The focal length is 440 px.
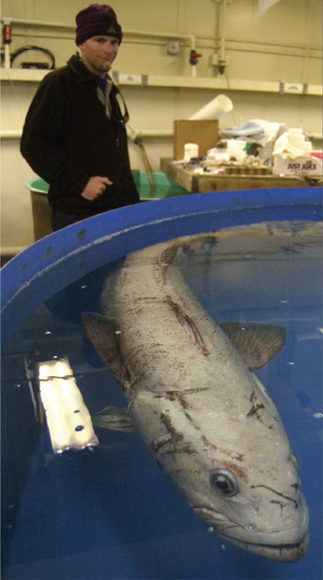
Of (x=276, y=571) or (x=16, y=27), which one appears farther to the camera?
(x=16, y=27)

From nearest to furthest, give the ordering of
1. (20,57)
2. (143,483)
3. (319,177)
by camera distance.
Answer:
(143,483)
(319,177)
(20,57)

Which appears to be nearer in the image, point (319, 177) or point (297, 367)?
point (297, 367)

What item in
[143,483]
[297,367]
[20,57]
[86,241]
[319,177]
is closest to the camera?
[143,483]

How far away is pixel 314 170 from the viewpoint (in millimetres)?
2576

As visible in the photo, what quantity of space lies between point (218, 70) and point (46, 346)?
153 inches

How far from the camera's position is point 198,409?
2.56 feet

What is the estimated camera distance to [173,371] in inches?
34.5

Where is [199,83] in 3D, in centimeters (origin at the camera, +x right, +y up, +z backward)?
(33, 183, -394)

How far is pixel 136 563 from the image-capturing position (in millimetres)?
603

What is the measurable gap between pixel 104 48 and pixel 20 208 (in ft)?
7.98

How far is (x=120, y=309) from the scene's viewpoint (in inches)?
46.0

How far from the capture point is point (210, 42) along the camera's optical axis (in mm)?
4133

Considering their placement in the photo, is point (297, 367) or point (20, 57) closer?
point (297, 367)

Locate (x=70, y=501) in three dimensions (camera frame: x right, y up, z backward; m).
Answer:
(-0.14, -0.33, -0.68)

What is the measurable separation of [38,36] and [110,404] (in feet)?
12.1

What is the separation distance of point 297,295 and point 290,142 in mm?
1803

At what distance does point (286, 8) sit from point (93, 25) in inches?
140

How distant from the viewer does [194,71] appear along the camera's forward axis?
3943 mm

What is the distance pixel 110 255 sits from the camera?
1.62 meters

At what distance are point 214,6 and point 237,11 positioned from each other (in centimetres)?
22

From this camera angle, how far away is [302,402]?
0.88m

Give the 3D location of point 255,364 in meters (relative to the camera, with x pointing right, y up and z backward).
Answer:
(0.21, -0.17, -0.98)
